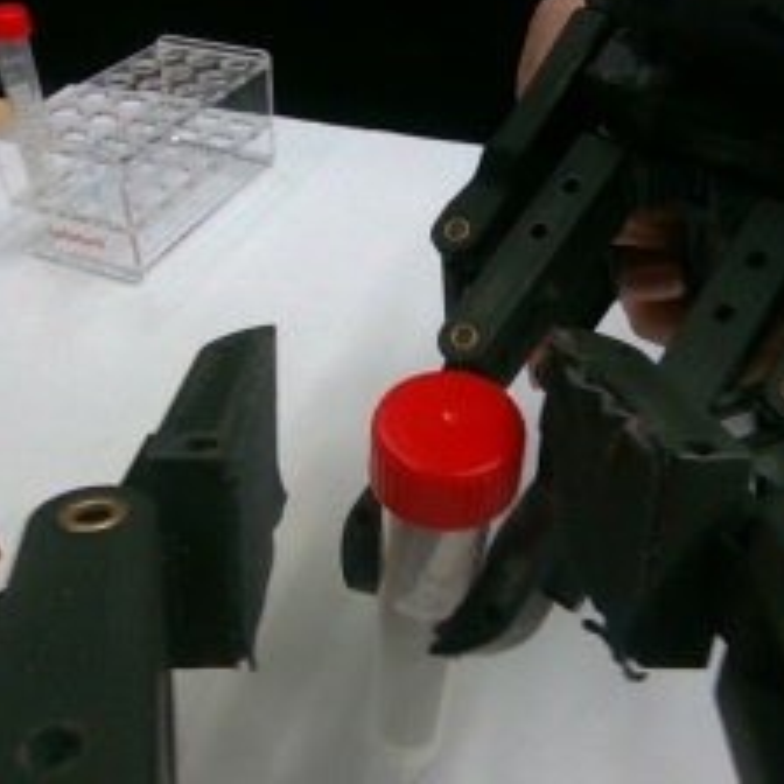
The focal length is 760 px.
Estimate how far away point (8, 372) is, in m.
0.349
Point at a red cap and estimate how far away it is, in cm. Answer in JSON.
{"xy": [449, 421], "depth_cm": 10.3}
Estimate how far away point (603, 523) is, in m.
0.083
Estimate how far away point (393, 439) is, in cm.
10.1
